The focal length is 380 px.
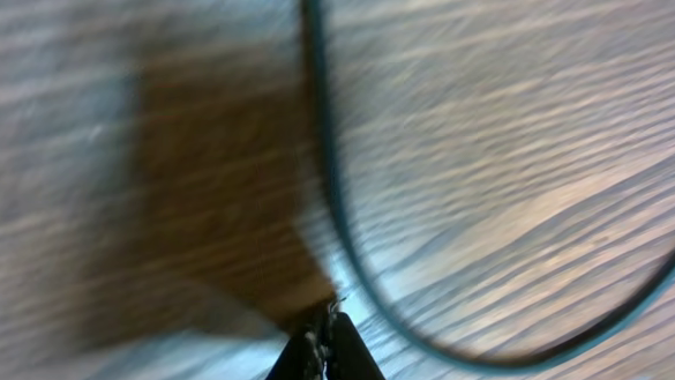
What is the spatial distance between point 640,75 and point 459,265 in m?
0.066

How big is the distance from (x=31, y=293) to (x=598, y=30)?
0.451 feet

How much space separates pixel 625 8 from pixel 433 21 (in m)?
0.049

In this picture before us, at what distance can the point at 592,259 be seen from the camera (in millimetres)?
112

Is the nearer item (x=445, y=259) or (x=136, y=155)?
(x=136, y=155)

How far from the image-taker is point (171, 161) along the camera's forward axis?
0.243 feet

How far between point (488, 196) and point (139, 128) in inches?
3.18

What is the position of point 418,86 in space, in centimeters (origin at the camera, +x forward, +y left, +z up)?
(8.2, -1.7, 2.2)

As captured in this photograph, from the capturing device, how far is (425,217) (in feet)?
0.303

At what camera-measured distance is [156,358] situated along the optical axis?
0.087 m

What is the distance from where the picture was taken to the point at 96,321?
0.080 metres

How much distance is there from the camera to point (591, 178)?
102 millimetres

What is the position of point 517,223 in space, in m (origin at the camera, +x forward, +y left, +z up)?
(0.100, -0.048, -0.009)

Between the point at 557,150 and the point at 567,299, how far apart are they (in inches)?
1.95

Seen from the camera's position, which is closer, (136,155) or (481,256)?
(136,155)

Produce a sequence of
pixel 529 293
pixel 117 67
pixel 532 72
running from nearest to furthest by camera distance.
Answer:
pixel 117 67
pixel 532 72
pixel 529 293

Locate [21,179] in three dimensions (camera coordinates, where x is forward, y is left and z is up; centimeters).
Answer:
(6.8, 5.9, 0.2)

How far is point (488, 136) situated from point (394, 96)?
0.026m

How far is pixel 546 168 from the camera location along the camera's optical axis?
0.097 m

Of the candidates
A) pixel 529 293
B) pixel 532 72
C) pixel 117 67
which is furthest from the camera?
pixel 529 293

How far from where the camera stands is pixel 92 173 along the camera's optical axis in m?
0.071

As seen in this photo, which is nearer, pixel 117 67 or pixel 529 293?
pixel 117 67

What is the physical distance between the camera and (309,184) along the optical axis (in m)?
0.082
